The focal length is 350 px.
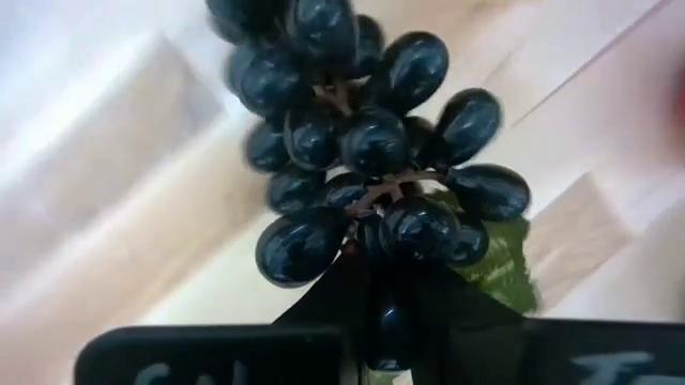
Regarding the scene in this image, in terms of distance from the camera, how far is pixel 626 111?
6.73 inches

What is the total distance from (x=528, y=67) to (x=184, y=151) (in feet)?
0.53

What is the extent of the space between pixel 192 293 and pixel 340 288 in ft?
0.37

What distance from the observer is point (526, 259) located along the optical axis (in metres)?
0.17

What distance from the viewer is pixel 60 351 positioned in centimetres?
15.4

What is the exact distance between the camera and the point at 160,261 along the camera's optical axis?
15.4 cm

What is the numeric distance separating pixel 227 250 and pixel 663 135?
0.731 feet

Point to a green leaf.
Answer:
(498,266)

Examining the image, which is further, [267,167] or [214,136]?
[214,136]

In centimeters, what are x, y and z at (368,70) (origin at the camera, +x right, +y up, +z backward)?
(0.7, 3.7, -10.1)

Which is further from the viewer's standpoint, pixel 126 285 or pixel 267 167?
pixel 126 285

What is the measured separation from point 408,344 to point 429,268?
18 mm

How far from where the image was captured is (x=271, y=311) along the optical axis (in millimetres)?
162

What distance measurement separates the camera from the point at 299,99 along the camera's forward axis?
0.10 meters

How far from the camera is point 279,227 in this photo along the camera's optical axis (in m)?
0.09

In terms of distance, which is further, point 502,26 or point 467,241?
point 502,26

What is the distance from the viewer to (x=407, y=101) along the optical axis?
0.306ft

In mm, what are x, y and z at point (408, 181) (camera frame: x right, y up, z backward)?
(18, 4, -98)
